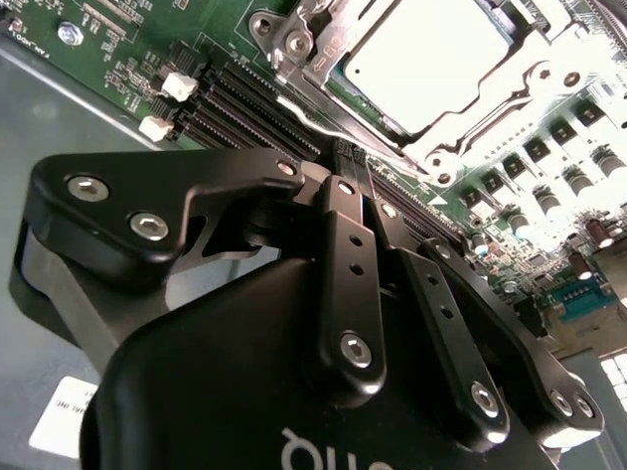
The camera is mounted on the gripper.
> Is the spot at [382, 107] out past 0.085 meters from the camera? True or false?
True.
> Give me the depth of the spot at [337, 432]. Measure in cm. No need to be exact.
6 centimeters.
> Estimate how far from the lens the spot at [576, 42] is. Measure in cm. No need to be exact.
13 centimeters.
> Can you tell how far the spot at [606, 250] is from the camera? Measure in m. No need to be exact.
0.19 meters.
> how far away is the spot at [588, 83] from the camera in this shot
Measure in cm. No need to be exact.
14 centimeters.
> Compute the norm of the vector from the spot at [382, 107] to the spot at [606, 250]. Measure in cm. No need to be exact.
14 centimeters.
